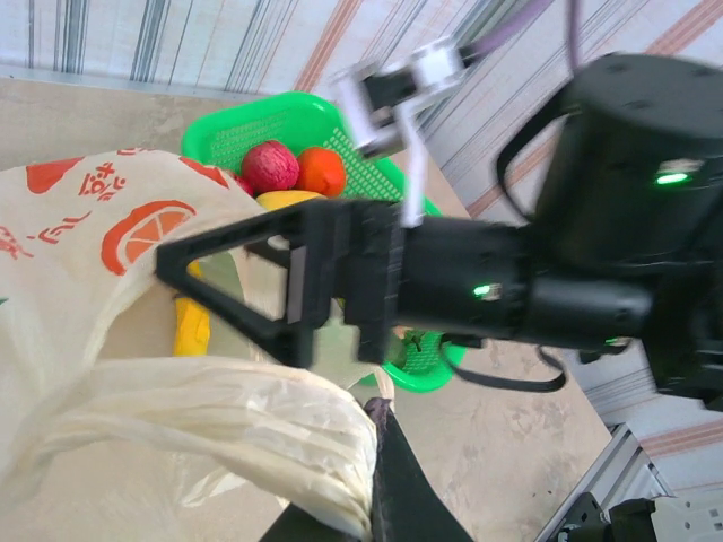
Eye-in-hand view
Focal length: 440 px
The spot at pixel (453, 400) — depth? Roughly is fine. -> Around 0.57 metres
How much farther off is the spot at pixel (127, 128) than the spot at pixel (141, 487)? Roughly is fine. -> Around 0.18 metres
In this photo, does the spot at pixel (618, 429) lie less than 1.6 metres from the point the shot was taken from? True or false? -> True
Depth estimate for the spot at pixel (703, 252), please. Roughly is fine. -> Around 0.16 metres
